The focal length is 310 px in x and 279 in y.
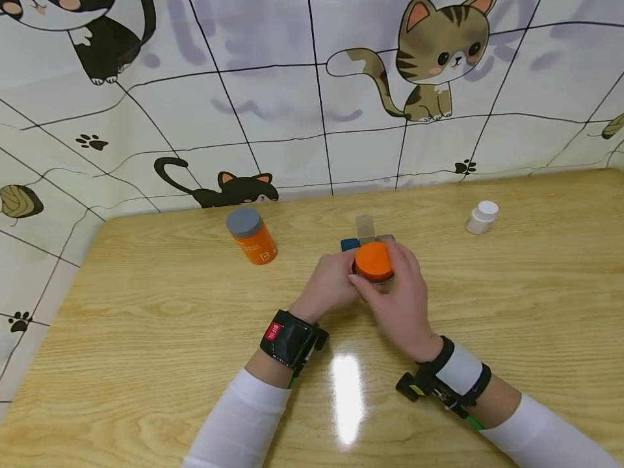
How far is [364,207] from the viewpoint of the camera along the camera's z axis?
0.567m

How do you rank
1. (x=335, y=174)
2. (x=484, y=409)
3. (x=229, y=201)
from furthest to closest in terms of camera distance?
(x=229, y=201) → (x=335, y=174) → (x=484, y=409)

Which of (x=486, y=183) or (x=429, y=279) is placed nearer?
(x=429, y=279)

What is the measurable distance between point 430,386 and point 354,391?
1.618m

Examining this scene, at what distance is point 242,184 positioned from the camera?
564mm

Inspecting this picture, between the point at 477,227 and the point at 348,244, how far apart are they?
0.667ft

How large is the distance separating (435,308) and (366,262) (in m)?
0.145

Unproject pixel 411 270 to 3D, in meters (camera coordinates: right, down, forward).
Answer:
(0.115, 0.047, 0.354)

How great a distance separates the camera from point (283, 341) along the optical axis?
1.174ft

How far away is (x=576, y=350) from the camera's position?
376 mm

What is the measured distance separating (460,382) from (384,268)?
146 mm

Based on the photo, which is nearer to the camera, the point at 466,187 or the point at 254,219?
the point at 254,219

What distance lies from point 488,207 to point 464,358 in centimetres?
26.3

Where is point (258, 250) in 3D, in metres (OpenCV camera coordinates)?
(-0.083, 0.028, 0.486)

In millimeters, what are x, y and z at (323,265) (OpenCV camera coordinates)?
(15, 44, 395)

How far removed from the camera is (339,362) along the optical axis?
212.4 cm

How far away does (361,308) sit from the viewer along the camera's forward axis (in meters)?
0.435

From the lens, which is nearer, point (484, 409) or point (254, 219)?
point (484, 409)

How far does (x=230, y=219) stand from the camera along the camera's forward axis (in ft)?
1.467

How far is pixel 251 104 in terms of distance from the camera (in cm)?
41.5

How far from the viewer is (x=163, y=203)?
60.8 cm

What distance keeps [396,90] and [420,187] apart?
0.235 metres

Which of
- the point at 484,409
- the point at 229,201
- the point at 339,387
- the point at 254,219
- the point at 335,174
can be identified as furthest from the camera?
the point at 339,387
